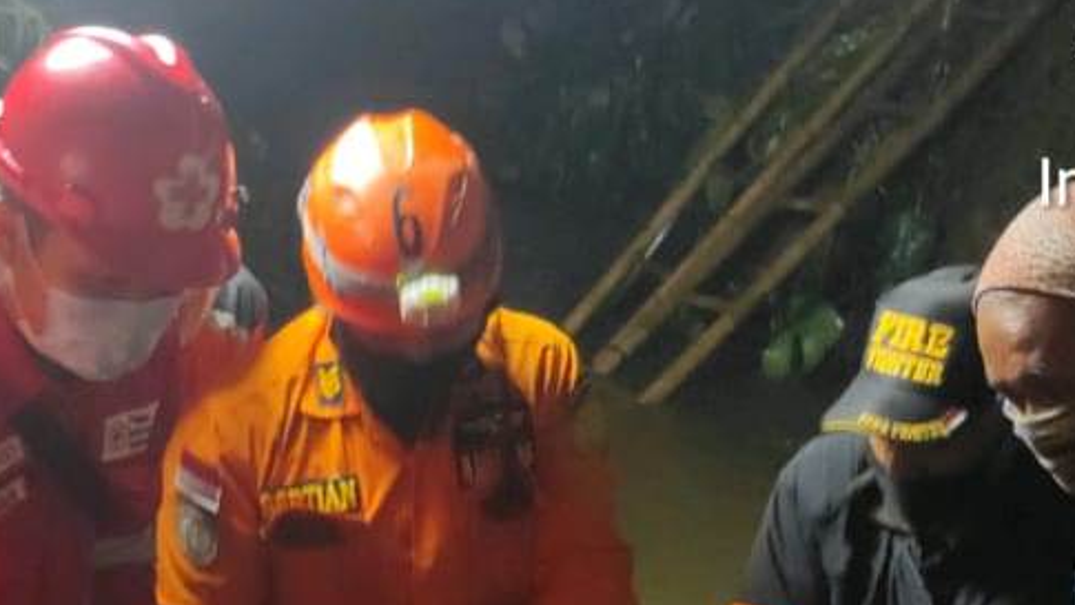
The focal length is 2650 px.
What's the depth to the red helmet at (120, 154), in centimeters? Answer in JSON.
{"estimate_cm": 250.8}
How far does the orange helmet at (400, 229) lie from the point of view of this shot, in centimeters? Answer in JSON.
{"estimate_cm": 263.0}
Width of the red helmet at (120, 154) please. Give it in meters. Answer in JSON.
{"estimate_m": 0.198}
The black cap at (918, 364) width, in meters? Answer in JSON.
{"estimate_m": 0.190}
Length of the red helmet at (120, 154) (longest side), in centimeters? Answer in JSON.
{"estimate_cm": 27.8}
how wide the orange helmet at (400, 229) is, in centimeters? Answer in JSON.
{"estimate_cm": 19.4}
